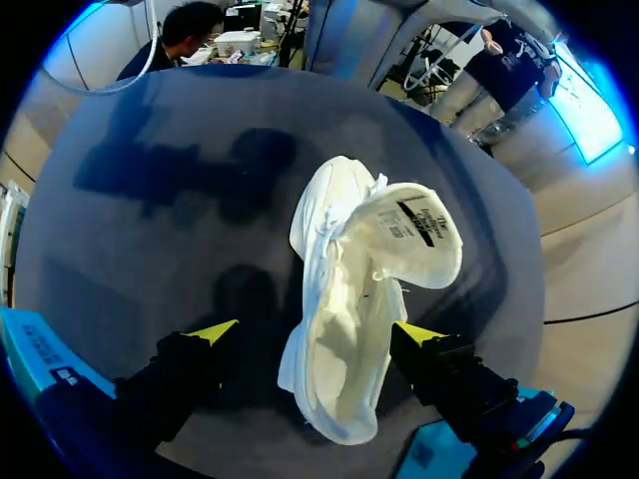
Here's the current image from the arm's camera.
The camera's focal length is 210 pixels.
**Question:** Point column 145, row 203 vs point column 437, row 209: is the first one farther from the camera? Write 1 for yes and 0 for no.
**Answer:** 1

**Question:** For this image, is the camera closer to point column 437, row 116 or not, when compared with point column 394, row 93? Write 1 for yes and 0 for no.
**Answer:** 1

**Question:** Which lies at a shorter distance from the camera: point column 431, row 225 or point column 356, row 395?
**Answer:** point column 431, row 225

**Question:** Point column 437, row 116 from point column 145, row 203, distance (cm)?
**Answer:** 156.9

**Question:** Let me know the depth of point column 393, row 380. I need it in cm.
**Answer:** 22.7

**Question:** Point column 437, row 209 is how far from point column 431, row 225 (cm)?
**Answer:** 1.2

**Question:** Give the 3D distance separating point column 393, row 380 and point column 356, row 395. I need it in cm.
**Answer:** 11.2

